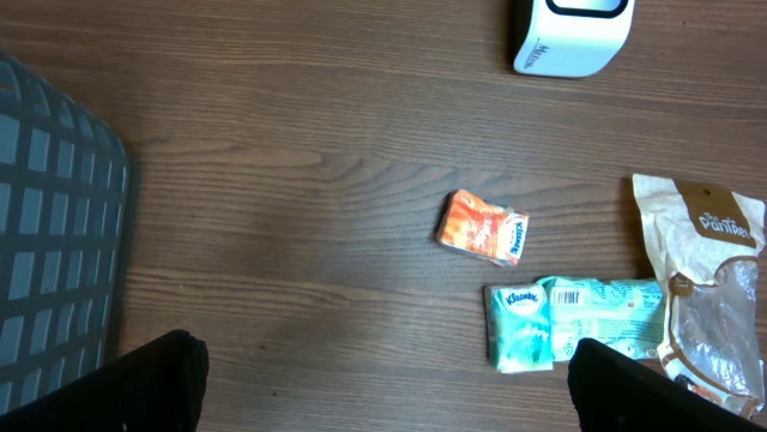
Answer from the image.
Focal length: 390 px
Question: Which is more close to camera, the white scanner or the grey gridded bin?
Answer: the grey gridded bin

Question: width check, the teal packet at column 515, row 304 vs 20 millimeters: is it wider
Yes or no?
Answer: yes

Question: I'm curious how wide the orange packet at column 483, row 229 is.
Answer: 48 millimeters

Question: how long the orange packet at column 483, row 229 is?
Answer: 75 millimeters

